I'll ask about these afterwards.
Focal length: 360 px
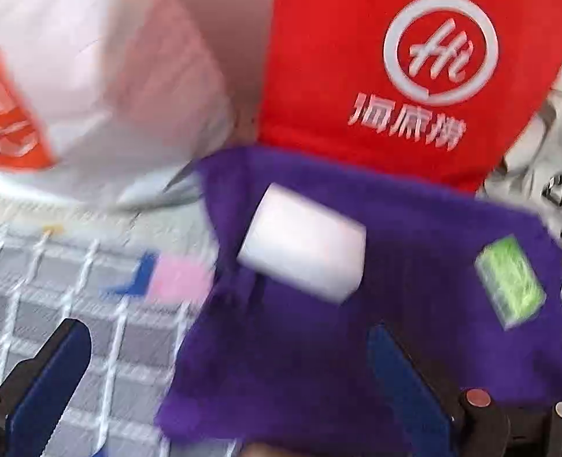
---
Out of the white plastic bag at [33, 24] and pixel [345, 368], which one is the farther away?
pixel [345, 368]
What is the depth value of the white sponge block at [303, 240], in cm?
23.3 cm
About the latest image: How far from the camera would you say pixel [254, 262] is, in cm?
23.6 cm
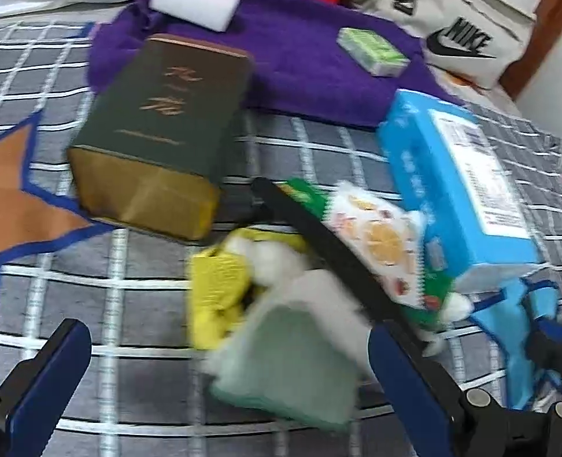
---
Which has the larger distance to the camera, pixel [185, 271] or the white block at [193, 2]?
the white block at [193, 2]
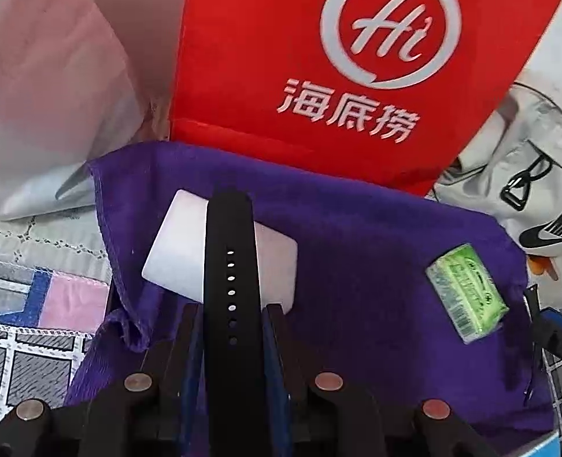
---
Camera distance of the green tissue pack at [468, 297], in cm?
25.3 cm
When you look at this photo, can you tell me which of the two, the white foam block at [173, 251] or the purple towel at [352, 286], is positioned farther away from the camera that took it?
the purple towel
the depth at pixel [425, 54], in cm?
18.2 cm
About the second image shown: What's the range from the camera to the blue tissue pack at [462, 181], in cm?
22.4 cm
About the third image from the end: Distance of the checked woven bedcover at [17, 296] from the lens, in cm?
20.5 cm
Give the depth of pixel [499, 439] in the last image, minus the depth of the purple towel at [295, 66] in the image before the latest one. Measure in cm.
-11.9 cm
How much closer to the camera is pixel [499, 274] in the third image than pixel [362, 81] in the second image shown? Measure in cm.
7.2 cm
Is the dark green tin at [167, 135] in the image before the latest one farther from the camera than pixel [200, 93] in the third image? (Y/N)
N
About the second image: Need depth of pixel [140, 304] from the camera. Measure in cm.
17.2 cm
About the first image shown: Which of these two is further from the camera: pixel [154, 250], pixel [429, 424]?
pixel [154, 250]
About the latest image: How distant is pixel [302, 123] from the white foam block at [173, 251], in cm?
11.8 cm
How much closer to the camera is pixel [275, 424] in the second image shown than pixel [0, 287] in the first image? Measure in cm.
4.2 cm
